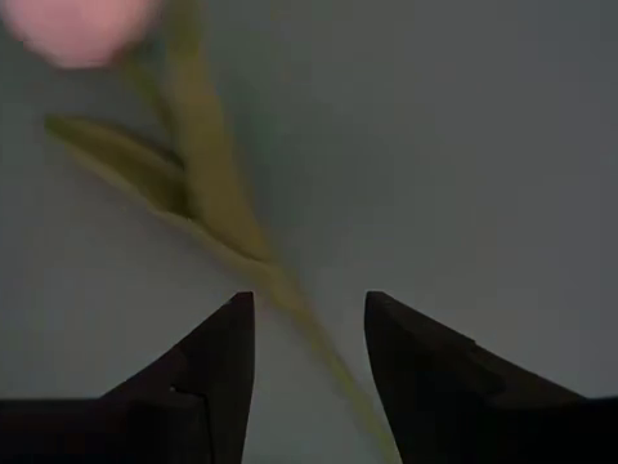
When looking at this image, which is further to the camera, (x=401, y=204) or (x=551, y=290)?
(x=551, y=290)

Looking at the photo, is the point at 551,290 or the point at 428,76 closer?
the point at 428,76

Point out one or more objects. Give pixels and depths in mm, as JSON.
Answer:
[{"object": "pink flower", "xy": [79, 26], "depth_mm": 112}]

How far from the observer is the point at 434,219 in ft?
0.52

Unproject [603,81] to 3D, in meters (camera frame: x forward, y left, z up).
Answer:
(0.143, -0.095, 0.049)

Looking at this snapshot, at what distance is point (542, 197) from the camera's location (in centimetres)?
15.7

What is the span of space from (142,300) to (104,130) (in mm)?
66

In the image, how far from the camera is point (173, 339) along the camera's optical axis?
0.549 ft

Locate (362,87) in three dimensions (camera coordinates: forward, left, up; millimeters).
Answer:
(136, -17, 46)

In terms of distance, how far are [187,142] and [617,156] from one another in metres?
0.15

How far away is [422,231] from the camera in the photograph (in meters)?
0.16

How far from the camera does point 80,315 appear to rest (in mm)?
158

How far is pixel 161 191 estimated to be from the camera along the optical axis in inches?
5.58

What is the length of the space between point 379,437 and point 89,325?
0.14 m

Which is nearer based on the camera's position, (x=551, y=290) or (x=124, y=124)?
(x=124, y=124)

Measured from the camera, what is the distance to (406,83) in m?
0.14

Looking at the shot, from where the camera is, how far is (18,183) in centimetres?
13.5

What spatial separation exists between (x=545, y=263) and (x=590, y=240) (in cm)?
1.8
